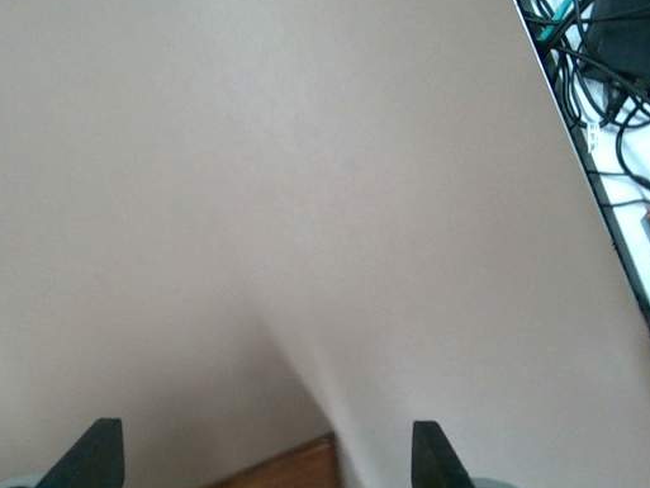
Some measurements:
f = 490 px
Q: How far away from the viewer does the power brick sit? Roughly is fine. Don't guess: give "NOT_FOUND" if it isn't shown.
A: Around 529 millimetres
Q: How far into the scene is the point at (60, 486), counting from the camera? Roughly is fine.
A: Around 109 millimetres
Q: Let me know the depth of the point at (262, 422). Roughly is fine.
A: Around 526 millimetres
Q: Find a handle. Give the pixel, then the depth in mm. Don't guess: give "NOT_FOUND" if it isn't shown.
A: NOT_FOUND
